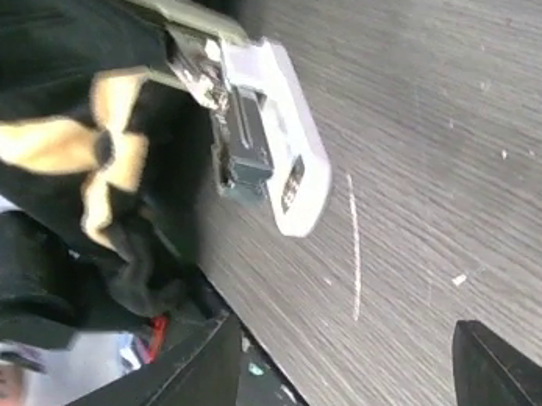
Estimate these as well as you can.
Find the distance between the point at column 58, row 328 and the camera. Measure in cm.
About 43.8 cm.
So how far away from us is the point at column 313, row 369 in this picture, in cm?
34.3 cm.
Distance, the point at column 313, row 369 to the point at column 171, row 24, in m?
Somewhere around 0.197 m.
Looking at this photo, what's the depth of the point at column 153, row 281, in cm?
About 45.6 cm from the camera.
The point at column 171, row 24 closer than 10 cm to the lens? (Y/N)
N.
